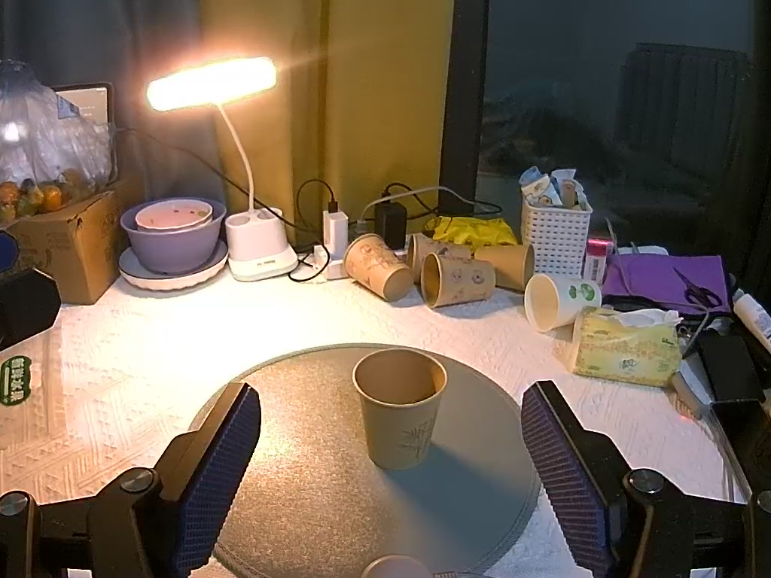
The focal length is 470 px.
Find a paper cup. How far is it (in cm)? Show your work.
Pixel: (398, 384)
Endpoints: (362, 415), (440, 399)
Span in pixels = sqrt((440 - 362)^2 + (415 - 399)^2) = 80 px
Real span ≈ 5.9 cm
Depth = focal length * real span / span in pixels = 470 * 5.9 / 80 = 34.7 cm
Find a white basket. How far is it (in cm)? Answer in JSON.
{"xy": [557, 232], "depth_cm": 64.5}
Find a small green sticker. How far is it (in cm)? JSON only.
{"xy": [13, 375], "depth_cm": 39.0}
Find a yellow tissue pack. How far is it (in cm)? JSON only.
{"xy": [641, 351], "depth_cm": 43.4}
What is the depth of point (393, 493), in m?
0.334
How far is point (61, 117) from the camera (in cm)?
54.1
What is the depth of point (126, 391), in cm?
41.3
